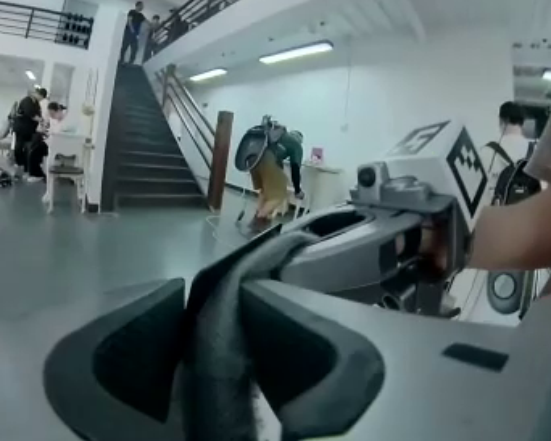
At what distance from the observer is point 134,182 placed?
2.487 meters

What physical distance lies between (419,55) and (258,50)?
8.069ft

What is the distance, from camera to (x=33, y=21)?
2311 mm

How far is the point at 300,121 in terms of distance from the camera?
3482mm

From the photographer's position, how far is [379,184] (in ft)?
0.709

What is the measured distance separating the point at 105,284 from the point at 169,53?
15.494 feet

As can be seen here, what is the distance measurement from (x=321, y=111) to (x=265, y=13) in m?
1.537

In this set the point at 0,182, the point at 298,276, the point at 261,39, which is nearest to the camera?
the point at 298,276

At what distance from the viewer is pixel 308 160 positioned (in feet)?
11.187

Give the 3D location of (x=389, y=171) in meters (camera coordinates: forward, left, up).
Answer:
(0.221, -0.105, 0.041)

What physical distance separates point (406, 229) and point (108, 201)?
2493 millimetres

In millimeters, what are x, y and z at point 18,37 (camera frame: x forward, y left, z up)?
(2226, 5187, 3644)

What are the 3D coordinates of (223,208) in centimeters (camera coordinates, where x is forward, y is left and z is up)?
(317.3, 67.9, 14.8)

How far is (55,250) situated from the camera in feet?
3.904

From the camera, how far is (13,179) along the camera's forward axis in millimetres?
1982

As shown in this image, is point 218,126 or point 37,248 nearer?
point 37,248

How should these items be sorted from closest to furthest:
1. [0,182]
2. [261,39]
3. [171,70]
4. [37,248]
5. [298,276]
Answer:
[298,276], [37,248], [0,182], [261,39], [171,70]

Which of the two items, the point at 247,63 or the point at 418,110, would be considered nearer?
the point at 418,110

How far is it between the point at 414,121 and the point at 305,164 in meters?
1.390

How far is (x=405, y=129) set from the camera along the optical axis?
8.679ft

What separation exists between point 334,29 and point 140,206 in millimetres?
3313

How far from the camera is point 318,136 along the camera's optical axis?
334.1 centimetres

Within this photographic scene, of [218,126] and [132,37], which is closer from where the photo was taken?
[218,126]
